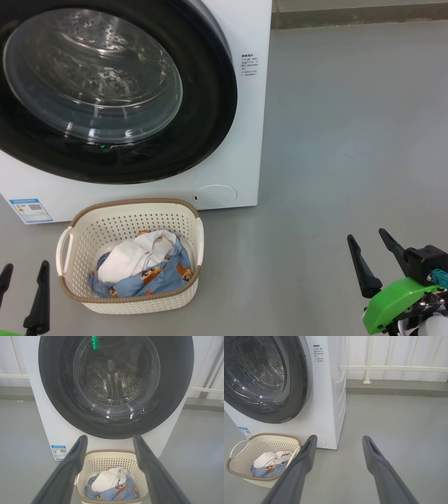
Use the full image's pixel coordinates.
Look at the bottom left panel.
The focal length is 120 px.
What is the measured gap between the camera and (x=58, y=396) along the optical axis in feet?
1.311

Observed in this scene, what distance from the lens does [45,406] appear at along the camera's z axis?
0.449 metres

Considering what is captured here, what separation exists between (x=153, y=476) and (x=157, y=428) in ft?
1.637

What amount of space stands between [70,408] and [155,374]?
32.5 centimetres

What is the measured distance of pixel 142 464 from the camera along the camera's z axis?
0.091 meters

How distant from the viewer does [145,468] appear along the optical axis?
0.085 metres

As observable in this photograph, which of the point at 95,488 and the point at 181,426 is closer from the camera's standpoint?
the point at 95,488

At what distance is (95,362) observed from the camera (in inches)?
16.13

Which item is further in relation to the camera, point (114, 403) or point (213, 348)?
point (213, 348)

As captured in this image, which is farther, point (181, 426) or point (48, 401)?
point (181, 426)

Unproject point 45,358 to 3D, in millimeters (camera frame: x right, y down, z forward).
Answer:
(-194, -179, 334)

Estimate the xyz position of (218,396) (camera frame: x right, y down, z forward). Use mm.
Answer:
(1271, -274, 1349)

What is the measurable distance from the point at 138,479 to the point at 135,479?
0.138 feet

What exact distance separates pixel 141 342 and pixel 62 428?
0.441m

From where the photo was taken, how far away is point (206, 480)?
1.961 feet

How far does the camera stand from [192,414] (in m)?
1.240

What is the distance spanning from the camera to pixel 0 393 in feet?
3.691

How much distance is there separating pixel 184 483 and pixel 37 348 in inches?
32.53

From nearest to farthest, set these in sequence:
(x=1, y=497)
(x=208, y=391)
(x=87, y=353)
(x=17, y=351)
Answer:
(x=87, y=353) < (x=1, y=497) < (x=17, y=351) < (x=208, y=391)

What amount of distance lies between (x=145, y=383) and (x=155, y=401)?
82mm

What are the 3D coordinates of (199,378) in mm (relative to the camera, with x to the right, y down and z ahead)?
(956, -453, 1245)

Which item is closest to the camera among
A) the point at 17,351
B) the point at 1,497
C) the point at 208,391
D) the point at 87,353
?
the point at 87,353

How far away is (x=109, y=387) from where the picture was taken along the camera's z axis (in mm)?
472
